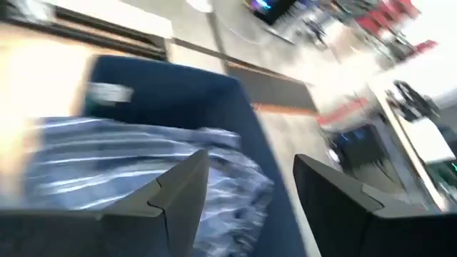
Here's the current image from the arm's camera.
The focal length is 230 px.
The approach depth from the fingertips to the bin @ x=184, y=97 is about 0.318m.
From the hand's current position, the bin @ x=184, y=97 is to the left.
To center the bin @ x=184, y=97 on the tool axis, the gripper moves 0.092m to the left and 0.038m down.
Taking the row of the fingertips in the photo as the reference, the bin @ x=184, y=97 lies above it.
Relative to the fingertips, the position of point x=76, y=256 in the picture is lower.
